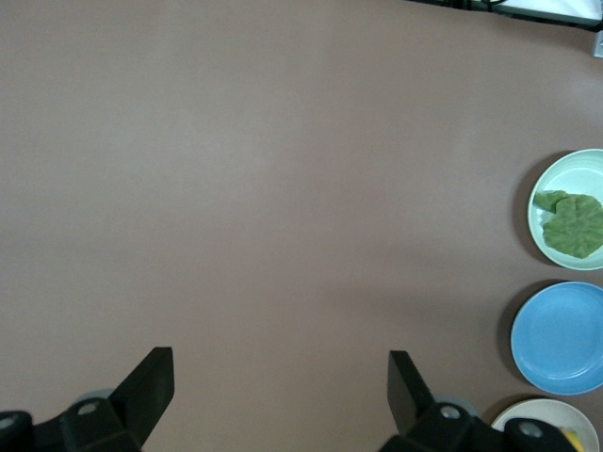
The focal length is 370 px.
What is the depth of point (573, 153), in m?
0.579
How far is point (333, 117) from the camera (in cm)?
60.3
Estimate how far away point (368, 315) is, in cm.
63.2
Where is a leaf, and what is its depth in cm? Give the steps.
Pixel: (575, 231)
Edges: (572, 195), (572, 255)
Span in the image = 255 − 195 = 60 px
Actual span ≈ 10.1 cm
Depth = focal length × actual span / span in the image = 370 × 10.1 / 60 = 62.3 cm
